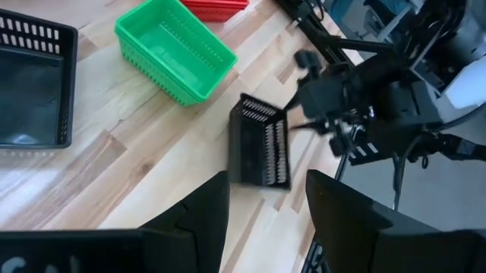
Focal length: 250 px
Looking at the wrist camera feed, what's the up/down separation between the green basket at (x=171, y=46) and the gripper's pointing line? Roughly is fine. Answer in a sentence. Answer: Viewed through the wrist-mounted camera, the green basket at (x=171, y=46) is displaced vertically from the gripper's boresight by 62 mm up.
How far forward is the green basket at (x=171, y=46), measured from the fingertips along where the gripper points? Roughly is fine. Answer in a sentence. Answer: The gripper's remaining advance to be level with the green basket at (x=171, y=46) is 356 mm.
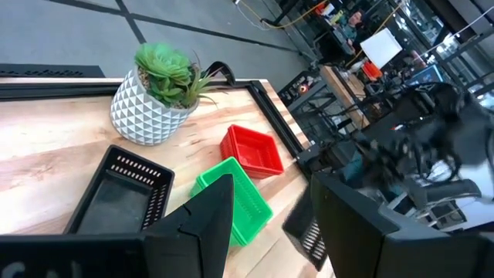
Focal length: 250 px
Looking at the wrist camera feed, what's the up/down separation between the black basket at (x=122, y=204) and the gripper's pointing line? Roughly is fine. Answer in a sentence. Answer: Viewed through the wrist-mounted camera, the black basket at (x=122, y=204) is displaced vertically from the gripper's boresight by 180 mm down.
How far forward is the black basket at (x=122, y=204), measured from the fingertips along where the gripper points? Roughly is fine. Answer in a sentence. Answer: The gripper's remaining advance to be level with the black basket at (x=122, y=204) is 251 mm.
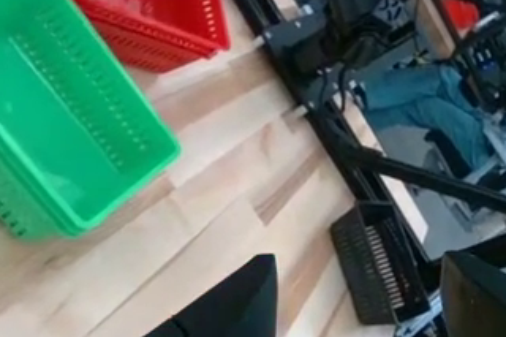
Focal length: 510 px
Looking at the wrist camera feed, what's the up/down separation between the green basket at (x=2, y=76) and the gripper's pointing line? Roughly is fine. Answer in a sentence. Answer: Viewed through the wrist-mounted camera, the green basket at (x=2, y=76) is displaced vertically from the gripper's boresight by 7 mm up.
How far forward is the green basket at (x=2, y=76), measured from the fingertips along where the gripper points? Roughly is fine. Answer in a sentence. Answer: The gripper's remaining advance to be level with the green basket at (x=2, y=76) is 263 mm.
